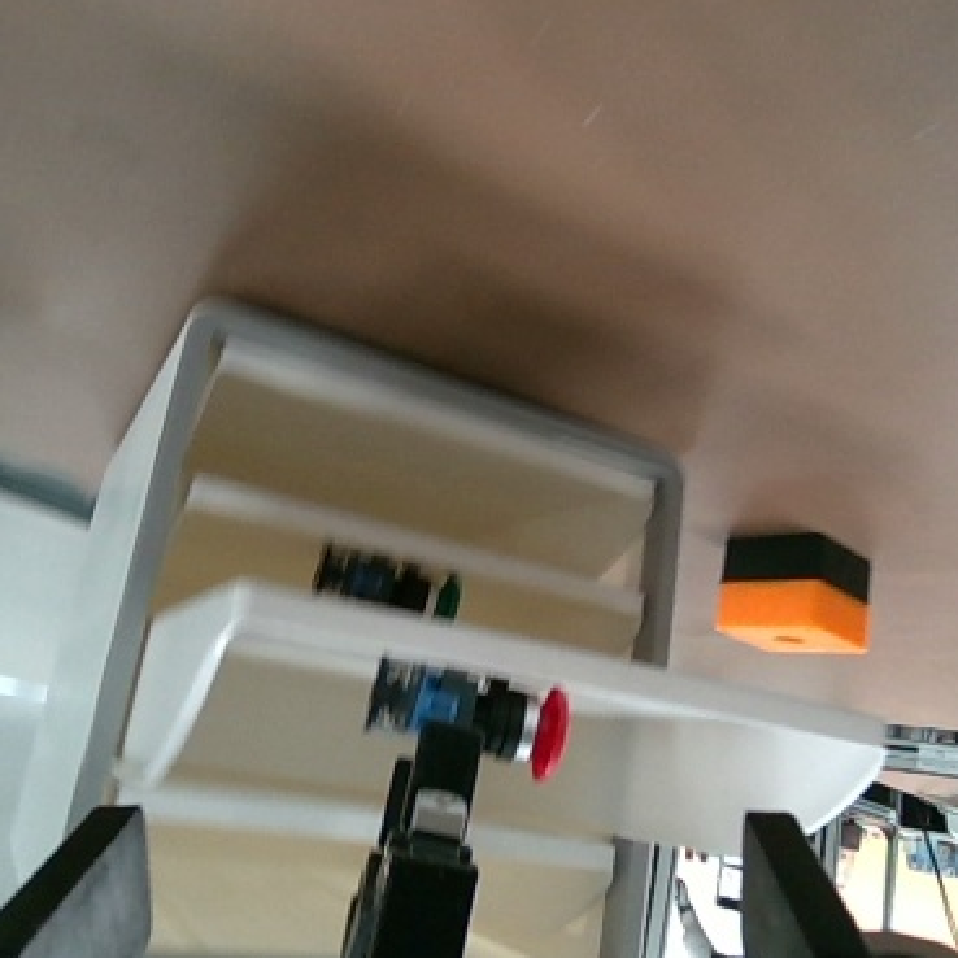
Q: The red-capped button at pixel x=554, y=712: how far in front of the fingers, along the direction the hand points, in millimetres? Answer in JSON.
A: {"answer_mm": 230}
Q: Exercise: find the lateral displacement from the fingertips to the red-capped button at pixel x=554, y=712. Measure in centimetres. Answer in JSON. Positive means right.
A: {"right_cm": 2.9}
